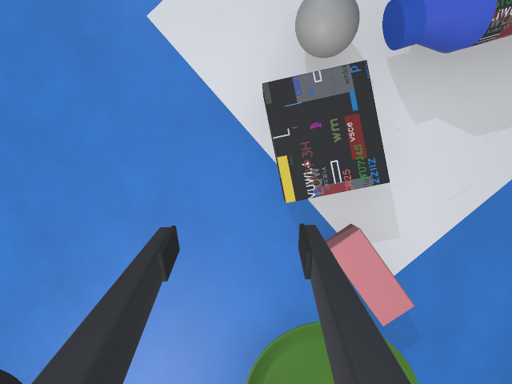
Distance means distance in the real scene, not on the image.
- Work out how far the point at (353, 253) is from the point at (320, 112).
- Around 4 in
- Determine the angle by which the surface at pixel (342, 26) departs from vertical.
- Around 53°
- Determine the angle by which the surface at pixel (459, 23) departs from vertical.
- Around 37°
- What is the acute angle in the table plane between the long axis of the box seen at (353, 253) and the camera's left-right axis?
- Around 54°
